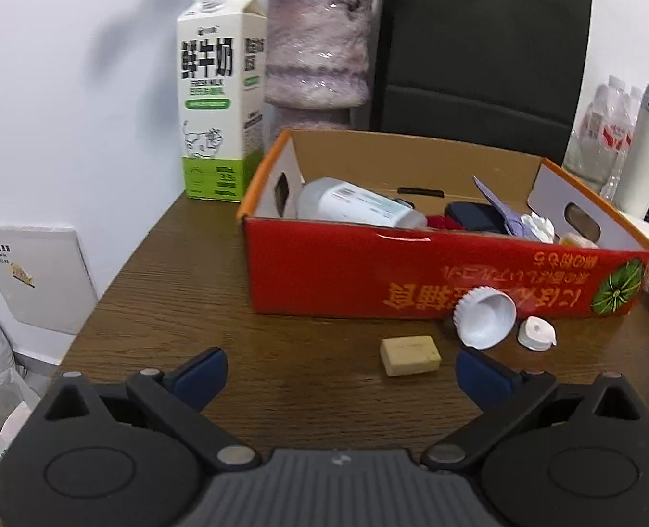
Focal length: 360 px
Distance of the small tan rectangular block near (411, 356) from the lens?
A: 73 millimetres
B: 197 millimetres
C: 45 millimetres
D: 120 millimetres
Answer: B: 197 millimetres
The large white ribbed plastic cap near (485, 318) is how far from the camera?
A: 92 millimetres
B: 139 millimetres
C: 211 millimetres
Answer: C: 211 millimetres
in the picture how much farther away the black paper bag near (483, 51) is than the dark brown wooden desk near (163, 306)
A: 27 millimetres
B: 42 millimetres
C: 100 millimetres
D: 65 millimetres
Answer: C: 100 millimetres
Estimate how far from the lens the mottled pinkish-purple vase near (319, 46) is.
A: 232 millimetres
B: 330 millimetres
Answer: B: 330 millimetres
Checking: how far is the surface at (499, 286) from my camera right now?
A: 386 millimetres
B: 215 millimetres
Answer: B: 215 millimetres
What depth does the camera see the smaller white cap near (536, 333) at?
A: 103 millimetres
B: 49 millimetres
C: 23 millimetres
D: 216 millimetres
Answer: D: 216 millimetres
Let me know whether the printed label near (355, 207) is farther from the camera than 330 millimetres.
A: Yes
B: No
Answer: B: No
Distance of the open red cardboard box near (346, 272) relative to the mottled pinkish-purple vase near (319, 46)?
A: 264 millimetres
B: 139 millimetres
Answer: A: 264 millimetres
